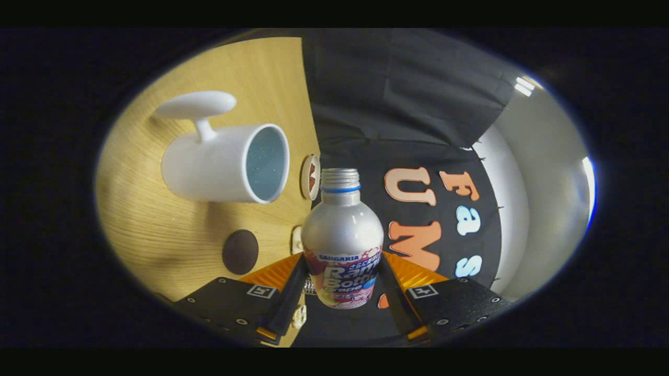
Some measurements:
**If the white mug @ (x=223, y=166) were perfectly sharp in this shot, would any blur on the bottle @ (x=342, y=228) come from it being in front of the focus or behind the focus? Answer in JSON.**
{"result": "behind the focus"}

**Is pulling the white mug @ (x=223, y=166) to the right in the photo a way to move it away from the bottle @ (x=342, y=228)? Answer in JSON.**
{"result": "no"}

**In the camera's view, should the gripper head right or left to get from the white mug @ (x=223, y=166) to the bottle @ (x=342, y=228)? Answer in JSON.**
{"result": "right"}

